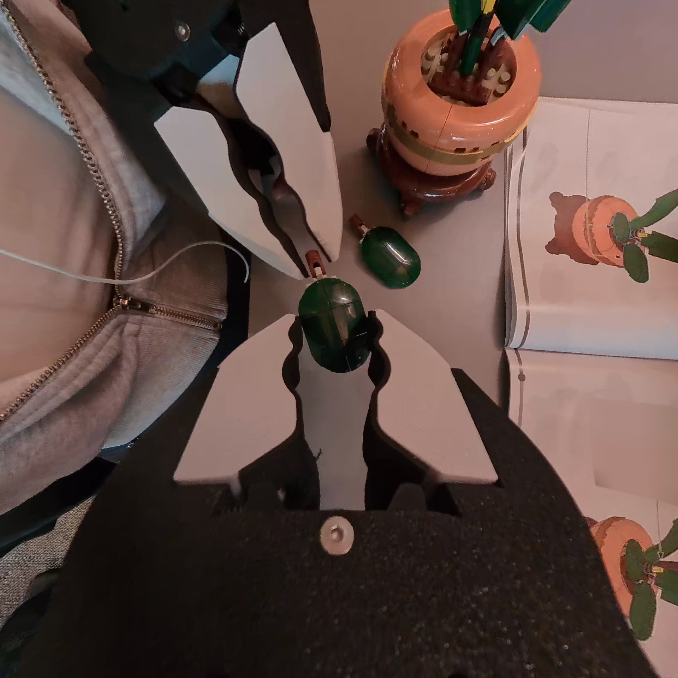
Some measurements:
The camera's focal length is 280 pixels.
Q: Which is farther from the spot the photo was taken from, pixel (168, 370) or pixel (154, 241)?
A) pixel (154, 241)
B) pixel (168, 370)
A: B) pixel (168, 370)
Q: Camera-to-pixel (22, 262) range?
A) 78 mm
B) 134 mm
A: B) 134 mm
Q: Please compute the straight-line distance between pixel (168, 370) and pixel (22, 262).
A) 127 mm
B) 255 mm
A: A) 127 mm
